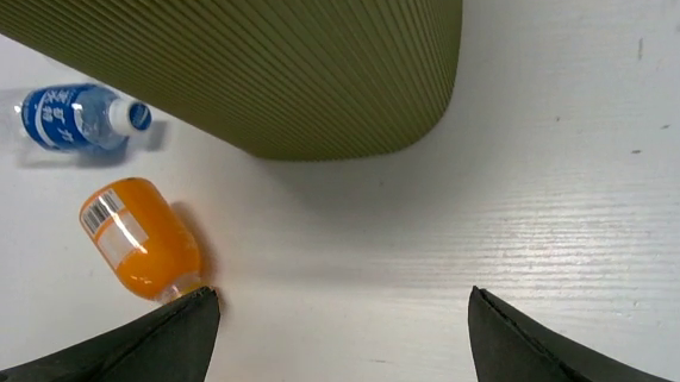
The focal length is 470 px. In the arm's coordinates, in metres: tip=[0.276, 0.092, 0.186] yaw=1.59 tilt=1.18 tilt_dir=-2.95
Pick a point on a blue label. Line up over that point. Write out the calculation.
Blue label: at (48, 113)
Spot straight below the gripper: (454, 335)
Offset right in the image ≈ -0.337 m
Offset up in the image ≈ 0.193 m
Image right, in the arm's axes = (cos(yaw), sin(yaw)) = (cos(1.59), sin(1.59)) = (-0.019, 1.000)
Image up, in the arm's axes = (-sin(yaw), cos(yaw)) = (-1.000, -0.019)
Move = offset right × image right + offset up × image up = -0.337 × (-0.019, 1.000) + 0.193 × (-1.000, -0.019) = (-0.187, -0.341) m
New position = tip + move = (0.276, 0.092) + (-0.187, -0.341) = (0.089, -0.249) m
Length of the move = √((-0.187)² + (-0.341)²) = 0.389 m
Lined up already (within 0.02 m)? 0.389 ≥ 0.02, so no
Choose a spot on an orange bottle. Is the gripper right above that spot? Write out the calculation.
Orange bottle: at (145, 244)
Spot straight below the gripper: (454, 335)
Offset right in the image ≈ -0.213 m
Offset up in the image ≈ 0.064 m
Image right, in the arm's axes = (cos(yaw), sin(yaw)) = (cos(1.59), sin(1.59)) = (-0.019, 1.000)
Image up, in the arm's axes = (-sin(yaw), cos(yaw)) = (-1.000, -0.019)
Move = offset right × image right + offset up × image up = -0.213 × (-0.019, 1.000) + 0.064 × (-1.000, -0.019) = (-0.060, -0.214) m
New position = tip + move = (0.276, 0.092) + (-0.060, -0.214) = (0.216, -0.122) m
Length of the move = √((-0.060)² + (-0.214)²) = 0.222 m
Lined up (within 0.02 m)? 0.222 ≥ 0.02, so no
